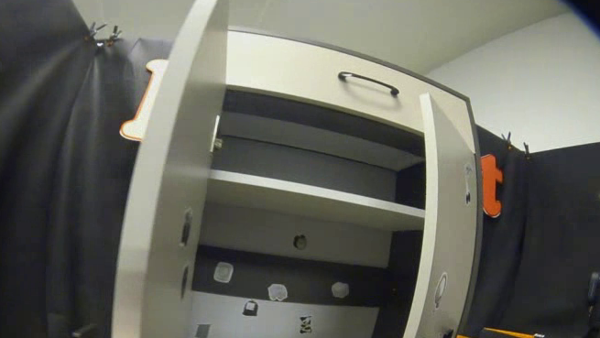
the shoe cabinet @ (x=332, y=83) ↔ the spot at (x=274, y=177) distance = 10.7 inches
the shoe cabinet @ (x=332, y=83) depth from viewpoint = 19.2 inches
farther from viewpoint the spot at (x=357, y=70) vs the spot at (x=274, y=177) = the spot at (x=274, y=177)
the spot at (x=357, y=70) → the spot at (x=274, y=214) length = 15.0 inches
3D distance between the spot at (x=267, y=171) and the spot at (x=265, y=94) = 9.3 inches
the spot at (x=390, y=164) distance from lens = 27.8 inches
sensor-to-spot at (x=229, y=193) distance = 19.2 inches
